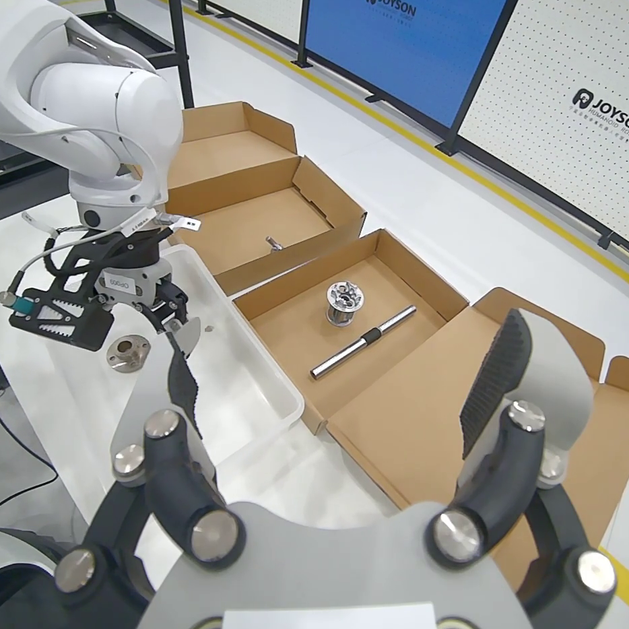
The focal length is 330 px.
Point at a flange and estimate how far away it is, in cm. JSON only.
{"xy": [126, 353], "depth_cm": 42.1}
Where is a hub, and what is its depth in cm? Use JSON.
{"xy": [341, 302], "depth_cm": 51.4}
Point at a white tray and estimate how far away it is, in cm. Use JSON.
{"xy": [246, 375], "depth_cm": 44.5}
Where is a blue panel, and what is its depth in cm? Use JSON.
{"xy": [391, 5], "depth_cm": 179.2}
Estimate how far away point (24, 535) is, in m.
0.537
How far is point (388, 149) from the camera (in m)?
1.760
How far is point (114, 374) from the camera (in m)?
0.411
